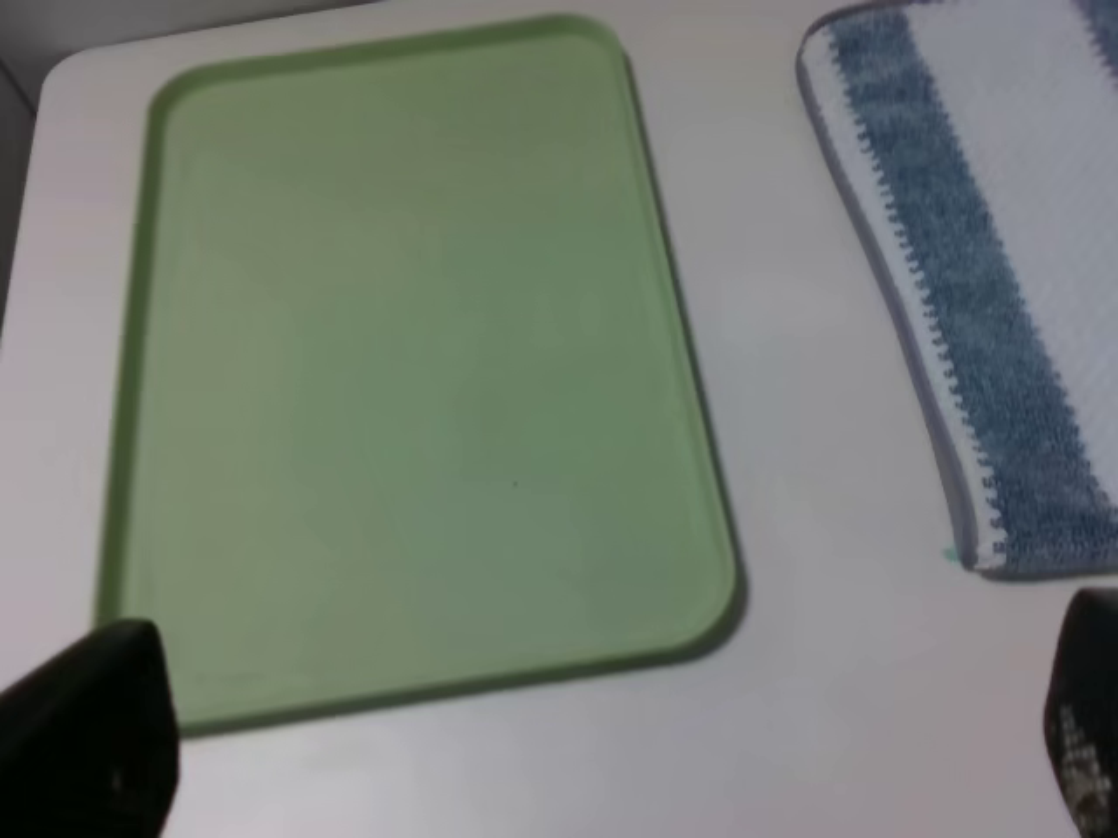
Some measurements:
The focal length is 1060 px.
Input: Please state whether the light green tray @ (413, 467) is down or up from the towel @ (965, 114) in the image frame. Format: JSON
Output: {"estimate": "down"}
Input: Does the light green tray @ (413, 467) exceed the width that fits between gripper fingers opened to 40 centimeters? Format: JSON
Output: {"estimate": false}
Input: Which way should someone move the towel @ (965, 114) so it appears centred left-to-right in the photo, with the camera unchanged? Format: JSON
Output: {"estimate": "left"}
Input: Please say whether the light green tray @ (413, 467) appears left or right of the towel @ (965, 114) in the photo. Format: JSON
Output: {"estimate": "left"}
